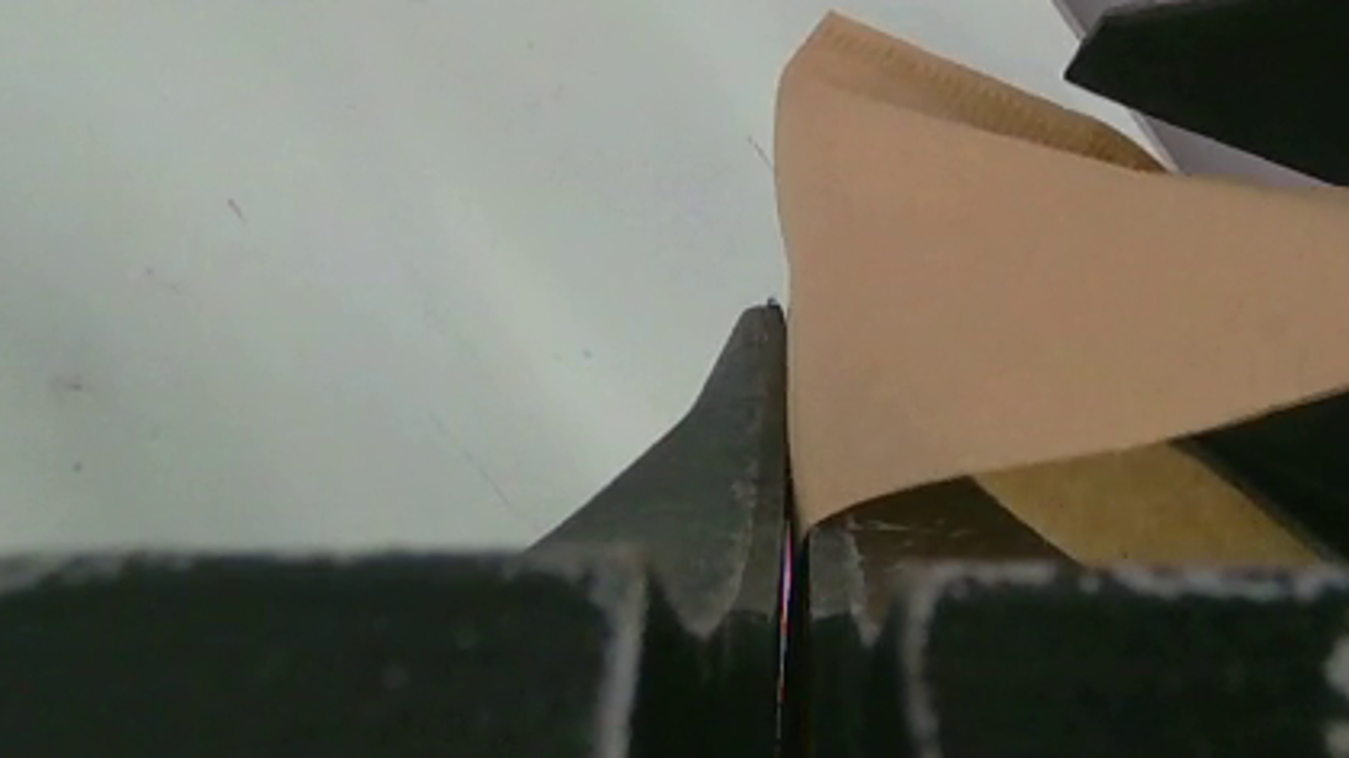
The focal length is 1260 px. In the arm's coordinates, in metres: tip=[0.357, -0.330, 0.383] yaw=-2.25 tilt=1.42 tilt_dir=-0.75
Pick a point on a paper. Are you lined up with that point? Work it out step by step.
Paper: pixel (1022, 300)
Spot straight below the gripper: (342, 713)
Offset right in the image ≈ 0.016 m
Offset up in the image ≈ 0.000 m
Image right, in the arm's axes = (cos(yaw), sin(yaw)) = (cos(-2.25), sin(-2.25)) = (-0.628, -0.778)
Image up, in the arm's axes = (-sin(yaw), cos(yaw)) = (0.778, -0.628)
Move = offset right × image right + offset up × image up = 0.016 × (-0.628, -0.778) + 0.000 × (0.778, -0.628) = (-0.010, -0.012) m
Target = tip + move = (0.357, -0.330) + (-0.010, -0.012) = (0.347, -0.342) m
Distance to move = √((-0.010)² + (-0.012)²) = 0.016 m
Lined up (within 0.02 m)? 0.016 < 0.02, so yes
